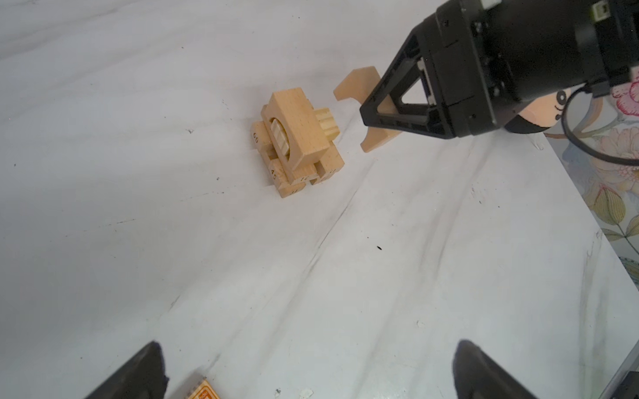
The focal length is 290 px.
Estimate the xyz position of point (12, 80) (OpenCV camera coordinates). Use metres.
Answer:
(-0.255, -0.092, 0.234)

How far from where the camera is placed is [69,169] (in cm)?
23.0

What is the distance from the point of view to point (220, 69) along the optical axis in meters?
0.321

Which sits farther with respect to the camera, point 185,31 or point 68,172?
point 185,31

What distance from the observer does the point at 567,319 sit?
16.22 inches

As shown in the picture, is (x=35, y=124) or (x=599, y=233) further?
(x=599, y=233)

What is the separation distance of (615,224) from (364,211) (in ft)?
1.834

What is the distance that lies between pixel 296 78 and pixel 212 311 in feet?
0.862

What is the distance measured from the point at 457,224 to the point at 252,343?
0.936 feet

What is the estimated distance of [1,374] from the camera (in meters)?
0.180

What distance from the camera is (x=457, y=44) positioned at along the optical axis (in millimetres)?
151

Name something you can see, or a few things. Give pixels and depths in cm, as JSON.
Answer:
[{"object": "curved wood block", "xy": [354, 82], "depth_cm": 24.4}]

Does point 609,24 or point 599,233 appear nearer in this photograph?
point 609,24

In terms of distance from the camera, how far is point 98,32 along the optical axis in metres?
0.278

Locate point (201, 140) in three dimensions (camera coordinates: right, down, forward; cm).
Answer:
(-11.6, -5.5, 28.5)

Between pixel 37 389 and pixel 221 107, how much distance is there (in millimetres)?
248

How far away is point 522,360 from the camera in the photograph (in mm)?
355

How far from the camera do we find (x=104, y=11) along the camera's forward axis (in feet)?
0.943
